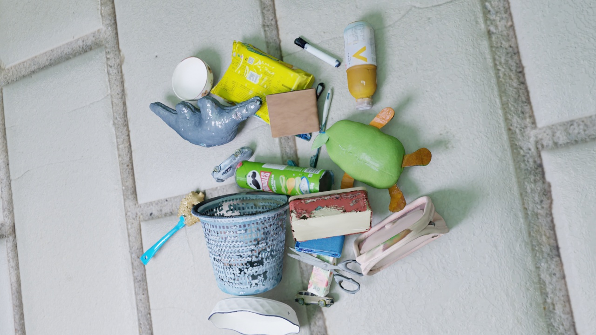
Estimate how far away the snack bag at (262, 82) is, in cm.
103.7
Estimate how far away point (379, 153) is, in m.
0.882
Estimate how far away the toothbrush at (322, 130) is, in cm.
100.6
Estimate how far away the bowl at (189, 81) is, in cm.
110.5
